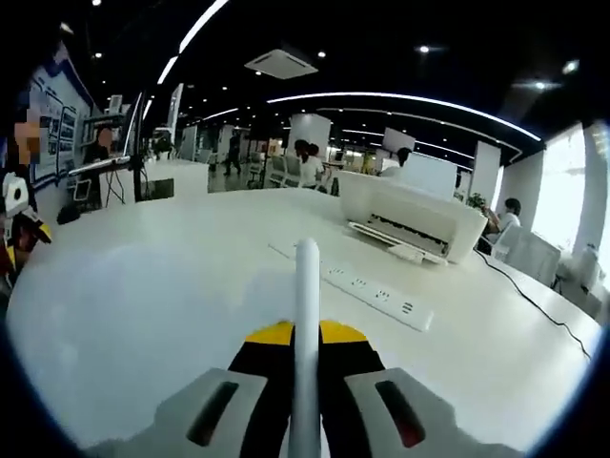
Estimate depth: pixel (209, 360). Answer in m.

0.13 metres.

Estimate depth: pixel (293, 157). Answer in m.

3.02 metres.

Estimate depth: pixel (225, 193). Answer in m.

0.71 metres.

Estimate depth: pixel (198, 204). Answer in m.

0.54 metres.

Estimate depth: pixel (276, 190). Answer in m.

0.89 metres.

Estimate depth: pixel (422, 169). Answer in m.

0.65 metres.

